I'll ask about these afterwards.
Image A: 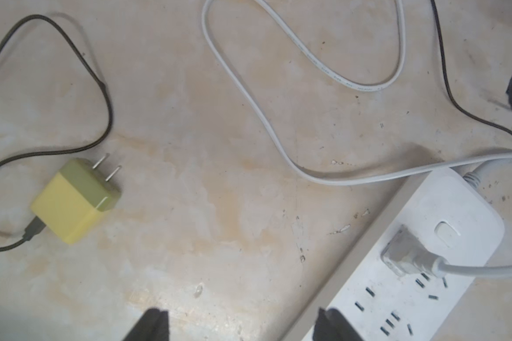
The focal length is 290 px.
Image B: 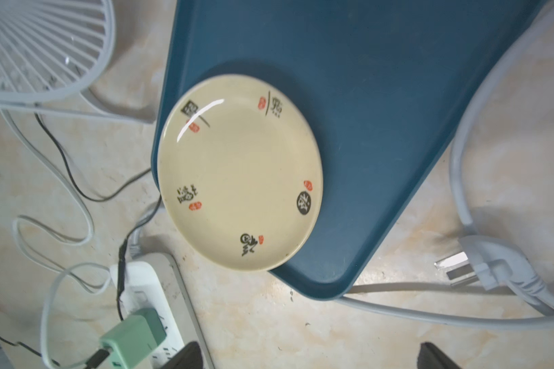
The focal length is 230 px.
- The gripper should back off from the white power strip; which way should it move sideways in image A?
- Left
